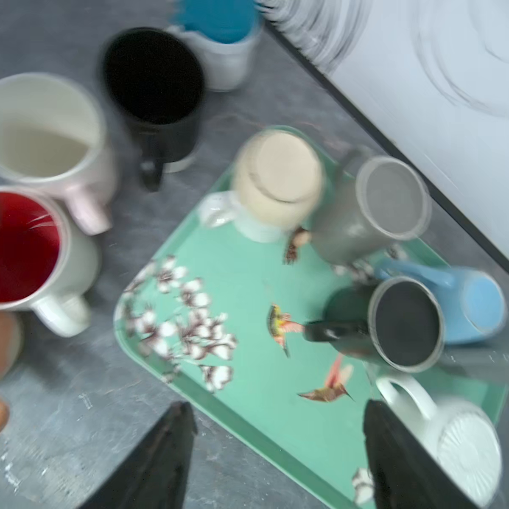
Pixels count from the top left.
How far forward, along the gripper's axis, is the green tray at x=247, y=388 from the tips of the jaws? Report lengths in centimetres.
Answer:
The green tray at x=247, y=388 is 15.0 centimetres ahead.
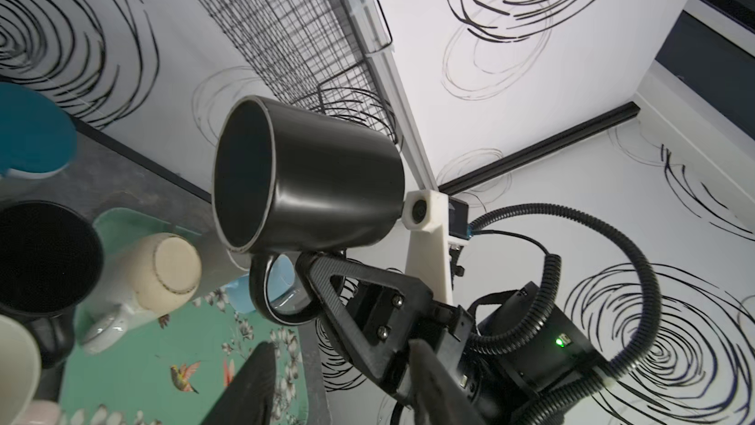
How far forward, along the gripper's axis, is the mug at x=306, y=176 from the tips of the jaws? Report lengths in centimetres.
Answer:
The mug at x=306, y=176 is 7.1 centimetres ahead.
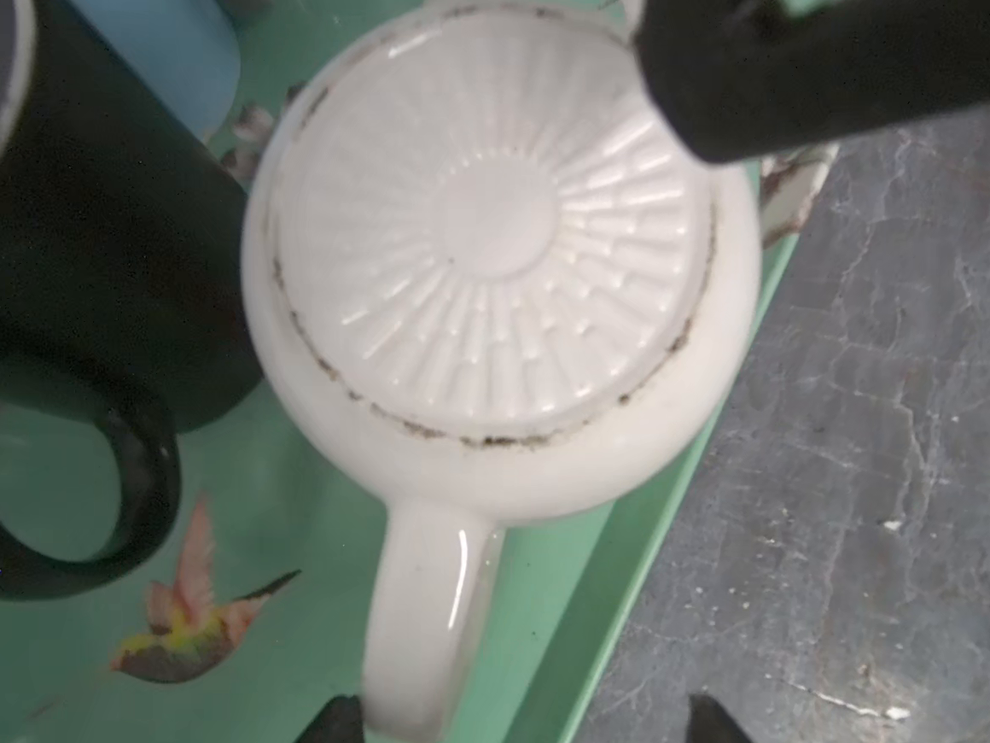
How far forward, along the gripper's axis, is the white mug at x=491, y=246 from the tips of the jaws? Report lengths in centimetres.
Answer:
The white mug at x=491, y=246 is 2.5 centimetres ahead.
